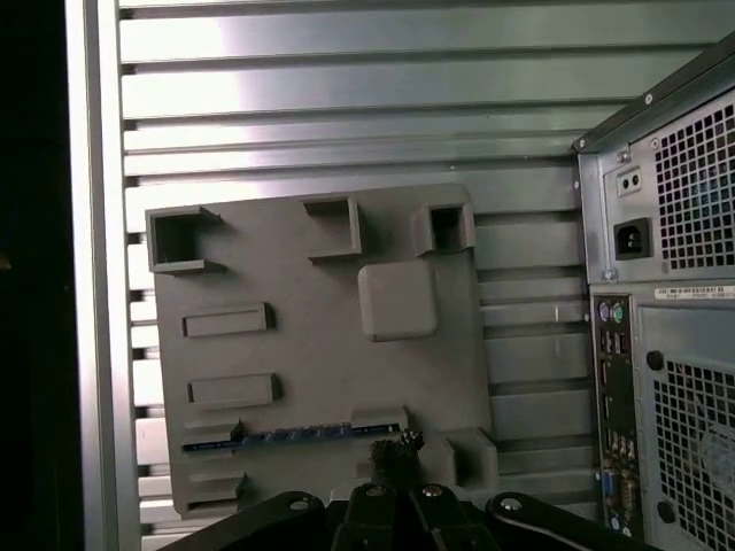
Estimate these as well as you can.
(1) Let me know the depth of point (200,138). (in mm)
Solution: Its depth is about 315 mm.
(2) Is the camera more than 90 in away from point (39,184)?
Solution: No.
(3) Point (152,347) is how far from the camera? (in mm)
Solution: That's 311 mm.
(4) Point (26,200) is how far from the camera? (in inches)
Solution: The depth is 43 in.
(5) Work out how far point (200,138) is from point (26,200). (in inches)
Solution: Estimated: 41 in.
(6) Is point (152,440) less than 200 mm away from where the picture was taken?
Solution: No.
